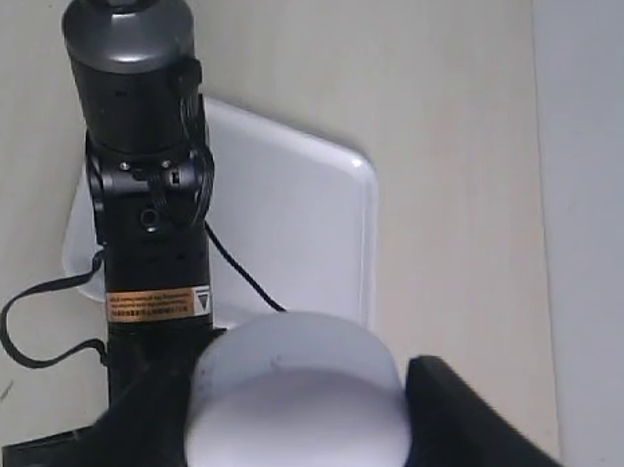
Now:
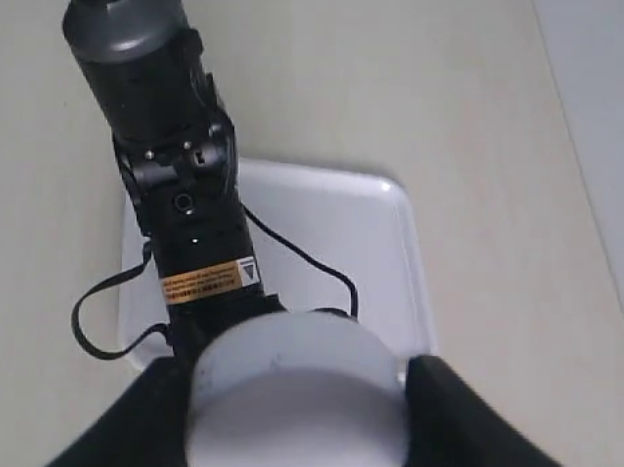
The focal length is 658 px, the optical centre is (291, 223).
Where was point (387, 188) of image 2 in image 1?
[358, 163]
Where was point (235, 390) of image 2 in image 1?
moved
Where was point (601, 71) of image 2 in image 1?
[582, 98]
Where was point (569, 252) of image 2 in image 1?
[513, 264]
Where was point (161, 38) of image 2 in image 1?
moved
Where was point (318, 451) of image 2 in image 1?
moved
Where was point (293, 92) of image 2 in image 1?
[284, 47]
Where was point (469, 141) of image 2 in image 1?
[443, 136]
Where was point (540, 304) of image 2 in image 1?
[476, 308]
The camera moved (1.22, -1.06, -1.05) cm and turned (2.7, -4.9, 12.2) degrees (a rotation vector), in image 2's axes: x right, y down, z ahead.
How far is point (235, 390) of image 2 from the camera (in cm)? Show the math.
Same point in image 1: it moved, so can't triangulate
Estimated depth ≈ 10.3 cm
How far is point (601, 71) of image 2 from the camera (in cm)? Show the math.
Same point in image 1: (582, 98)
Lens distortion: small
Corrected for the turn = (582, 98) rotated by (-2.7, 4.9, -12.2) degrees = (617, 59)
Disparity in x = 617 - 601 = 16 px
Pixels from centre = 617 - 291 = 326 px
Depth = (focal length × move right - pixels from centre × move ahead) / disparity = (658 × 1.22 - 326 × (-1.05)) / 16 = (802.76 - (-342.3)) / 16 = 1145.06 / 16 = 71.6 cm
